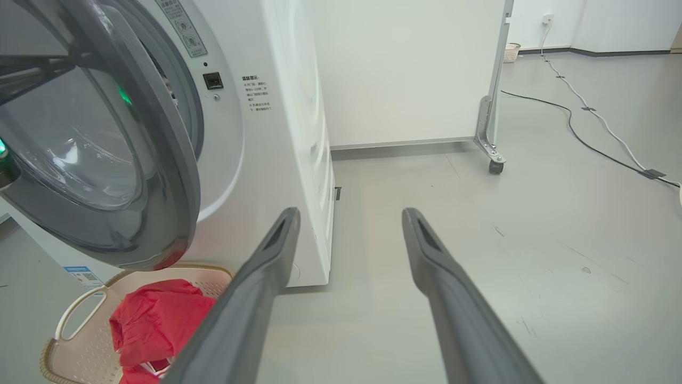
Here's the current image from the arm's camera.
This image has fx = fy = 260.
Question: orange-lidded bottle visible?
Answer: no

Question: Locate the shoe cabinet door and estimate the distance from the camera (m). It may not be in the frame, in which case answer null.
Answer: null

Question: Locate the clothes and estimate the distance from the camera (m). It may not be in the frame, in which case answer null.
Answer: <154, 320>, 0.387 metres

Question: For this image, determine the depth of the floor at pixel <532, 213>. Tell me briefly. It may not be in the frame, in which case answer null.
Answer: Somewhere near 0.728 metres.

